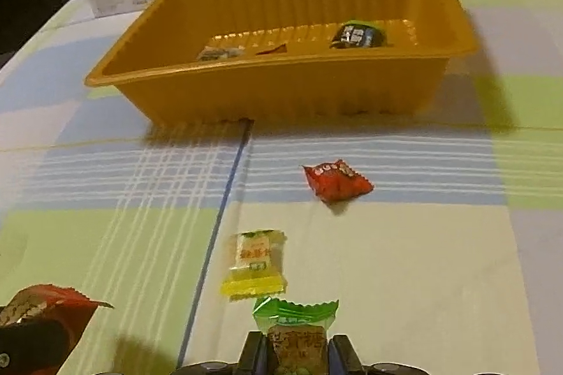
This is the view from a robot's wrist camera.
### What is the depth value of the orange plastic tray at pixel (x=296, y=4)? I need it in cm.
43.2cm

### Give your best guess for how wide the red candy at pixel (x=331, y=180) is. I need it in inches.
1.3in

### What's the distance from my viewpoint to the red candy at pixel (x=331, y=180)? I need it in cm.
27.8cm

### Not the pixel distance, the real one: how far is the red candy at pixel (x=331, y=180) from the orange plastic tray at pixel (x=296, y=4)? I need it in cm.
24.8cm

